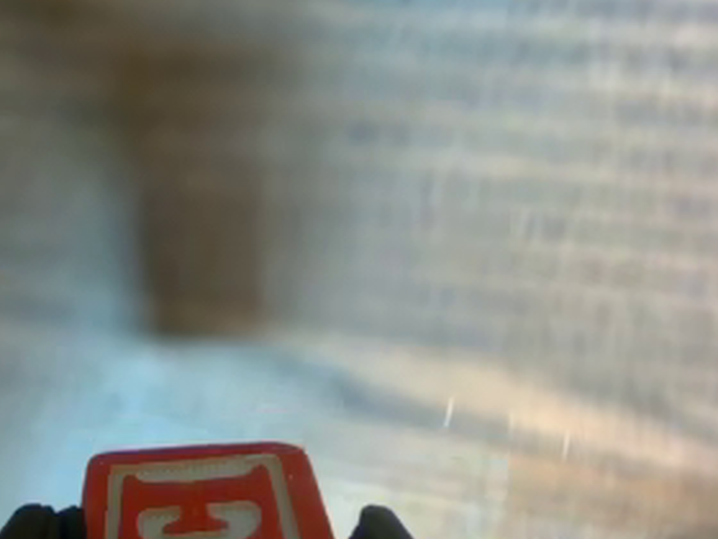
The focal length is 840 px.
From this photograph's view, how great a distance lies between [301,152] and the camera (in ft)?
0.435

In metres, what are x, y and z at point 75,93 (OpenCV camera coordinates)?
(-0.043, -0.027, 0.121)

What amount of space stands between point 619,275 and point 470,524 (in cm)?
5.7

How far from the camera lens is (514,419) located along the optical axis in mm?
162

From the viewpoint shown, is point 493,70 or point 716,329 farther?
point 716,329

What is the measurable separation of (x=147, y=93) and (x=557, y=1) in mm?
62

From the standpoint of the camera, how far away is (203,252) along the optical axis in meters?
0.137

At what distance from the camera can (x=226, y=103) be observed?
127 mm

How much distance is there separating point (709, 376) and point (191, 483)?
0.335 feet

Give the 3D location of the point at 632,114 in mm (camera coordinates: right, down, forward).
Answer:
(41, -24, 141)

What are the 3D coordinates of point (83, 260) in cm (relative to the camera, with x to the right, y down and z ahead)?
(-4.6, -0.1, 13.3)

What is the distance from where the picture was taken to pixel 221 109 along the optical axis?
12.7 centimetres

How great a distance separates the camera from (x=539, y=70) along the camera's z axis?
13.5cm

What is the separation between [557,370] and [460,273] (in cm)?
2.8

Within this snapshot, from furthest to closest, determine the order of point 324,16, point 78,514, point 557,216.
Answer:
point 557,216, point 324,16, point 78,514

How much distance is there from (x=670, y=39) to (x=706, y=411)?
71 mm

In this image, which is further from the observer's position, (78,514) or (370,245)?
(370,245)

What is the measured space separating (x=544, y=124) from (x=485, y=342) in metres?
0.039

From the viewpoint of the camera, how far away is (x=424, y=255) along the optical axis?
14.4 centimetres

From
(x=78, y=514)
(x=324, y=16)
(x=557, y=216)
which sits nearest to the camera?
(x=78, y=514)

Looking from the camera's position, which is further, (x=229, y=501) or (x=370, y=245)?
(x=370, y=245)

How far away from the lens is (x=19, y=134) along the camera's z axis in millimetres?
122

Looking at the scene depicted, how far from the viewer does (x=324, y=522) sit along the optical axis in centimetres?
10.0
